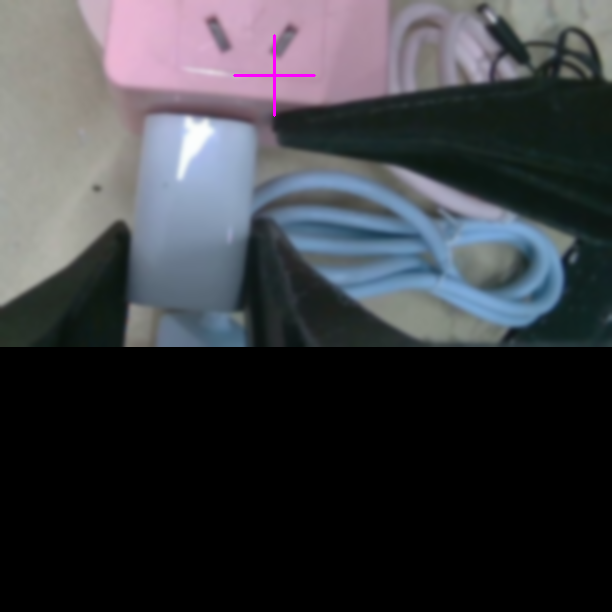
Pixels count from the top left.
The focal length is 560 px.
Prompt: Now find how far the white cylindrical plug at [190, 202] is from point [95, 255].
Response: ~0.9 in

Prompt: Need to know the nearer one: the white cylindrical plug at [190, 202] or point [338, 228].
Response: The white cylindrical plug at [190, 202]

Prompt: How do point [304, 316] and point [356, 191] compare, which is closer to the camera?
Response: Point [304, 316]

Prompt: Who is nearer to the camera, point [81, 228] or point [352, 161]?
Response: Point [81, 228]

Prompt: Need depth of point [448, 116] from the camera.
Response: ~3.9 in

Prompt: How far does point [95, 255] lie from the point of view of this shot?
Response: ~4.3 in

